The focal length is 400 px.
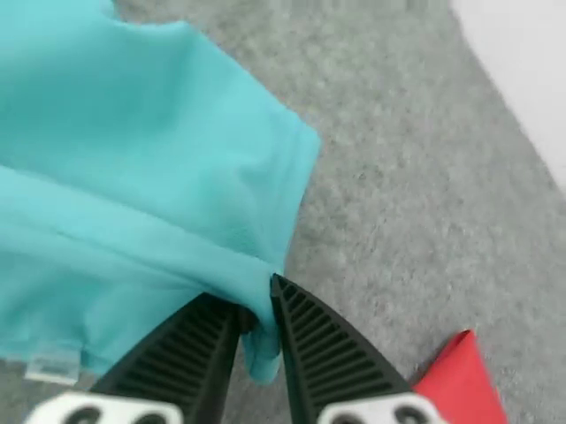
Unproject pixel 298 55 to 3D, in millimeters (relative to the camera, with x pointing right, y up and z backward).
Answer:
(4, 86, -219)

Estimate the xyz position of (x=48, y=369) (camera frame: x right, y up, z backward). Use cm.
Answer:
(-7.4, -4.8, -12.2)

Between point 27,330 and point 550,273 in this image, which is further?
point 550,273

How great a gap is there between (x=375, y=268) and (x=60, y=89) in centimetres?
17.5

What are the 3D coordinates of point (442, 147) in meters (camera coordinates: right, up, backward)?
(0.110, 0.047, -0.290)

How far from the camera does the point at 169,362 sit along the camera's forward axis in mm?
88

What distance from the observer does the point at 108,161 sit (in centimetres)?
14.1

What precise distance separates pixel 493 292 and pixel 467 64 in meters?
0.19

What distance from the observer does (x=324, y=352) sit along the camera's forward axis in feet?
0.31

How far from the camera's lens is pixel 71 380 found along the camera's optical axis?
0.12 metres

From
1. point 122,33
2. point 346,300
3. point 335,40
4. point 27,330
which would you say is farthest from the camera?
point 335,40

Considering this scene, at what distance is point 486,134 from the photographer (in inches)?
13.15

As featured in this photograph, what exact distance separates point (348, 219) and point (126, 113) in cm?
12.7

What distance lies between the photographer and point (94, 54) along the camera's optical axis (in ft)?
0.45

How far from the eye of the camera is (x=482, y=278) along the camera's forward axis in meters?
0.30

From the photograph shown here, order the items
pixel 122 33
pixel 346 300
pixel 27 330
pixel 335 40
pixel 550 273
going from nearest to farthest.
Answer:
1. pixel 27 330
2. pixel 122 33
3. pixel 346 300
4. pixel 335 40
5. pixel 550 273

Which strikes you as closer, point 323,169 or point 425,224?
point 323,169

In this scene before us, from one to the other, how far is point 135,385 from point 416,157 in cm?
23.2

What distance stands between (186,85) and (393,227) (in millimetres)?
149

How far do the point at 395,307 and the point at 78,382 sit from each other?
17.0 cm

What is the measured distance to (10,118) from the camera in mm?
126

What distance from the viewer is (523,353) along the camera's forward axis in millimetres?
317
